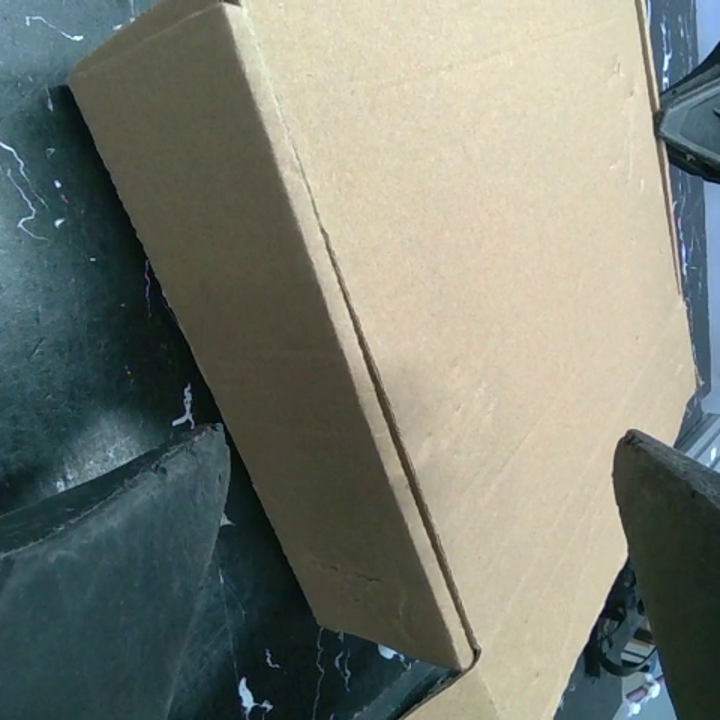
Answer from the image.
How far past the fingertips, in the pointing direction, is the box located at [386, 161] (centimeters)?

5.4 centimeters

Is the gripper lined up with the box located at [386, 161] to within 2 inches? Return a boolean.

true

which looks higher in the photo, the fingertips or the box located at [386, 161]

the box located at [386, 161]

